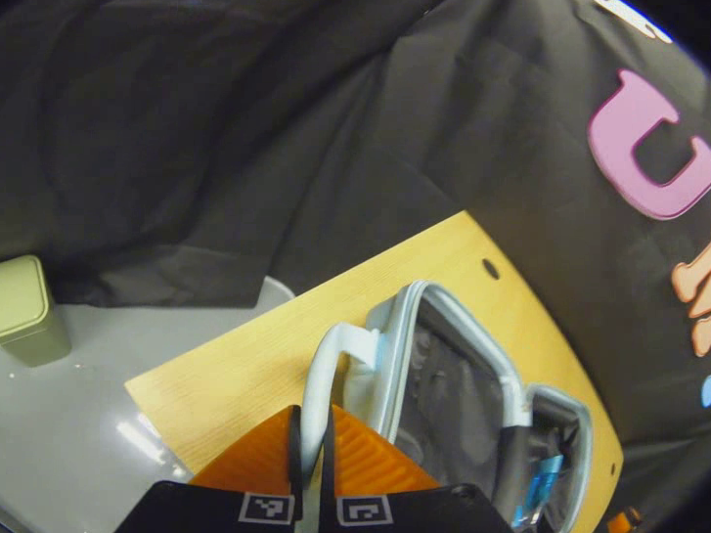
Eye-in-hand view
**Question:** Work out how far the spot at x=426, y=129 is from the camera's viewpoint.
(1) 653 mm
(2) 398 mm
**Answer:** 1

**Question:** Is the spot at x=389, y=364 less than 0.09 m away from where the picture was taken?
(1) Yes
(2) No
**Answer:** 2

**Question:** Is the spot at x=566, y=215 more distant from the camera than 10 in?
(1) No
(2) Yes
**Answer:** 2

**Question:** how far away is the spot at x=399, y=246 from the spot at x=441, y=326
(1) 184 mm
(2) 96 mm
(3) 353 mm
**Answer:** 1

